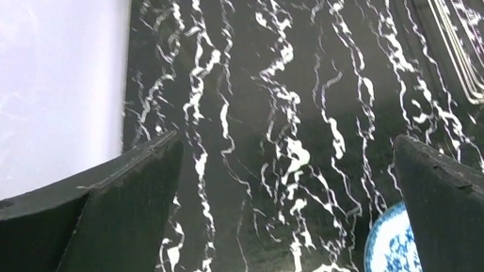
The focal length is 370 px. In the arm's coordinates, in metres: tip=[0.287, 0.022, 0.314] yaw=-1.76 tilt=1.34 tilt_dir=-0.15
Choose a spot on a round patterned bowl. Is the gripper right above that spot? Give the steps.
Round patterned bowl: pixel (393, 267)
Spot straight below the gripper: (328, 228)
Gap right in the image ~ 0.066 m
Gap up in the image ~ -0.042 m
Image right, in the arm's axes = (cos(yaw), sin(yaw)) = (cos(-1.76), sin(-1.76)) = (-0.188, -0.982)
Image up, in the arm's axes = (-sin(yaw), cos(yaw)) = (0.982, -0.188)
Move = gap right * image right + gap up * image up = 0.066 * (-0.188, -0.982) + (-0.042) * (0.982, -0.188) = (-0.054, -0.057) m
Goal = tip + move = (0.287, 0.022) + (-0.054, -0.057) = (0.233, -0.035) m
Distance to move = sqrt((-0.054)**2 + (-0.057)**2) = 0.079 m
Lined up (within 0.02 m)? 0.079 >= 0.02, so no
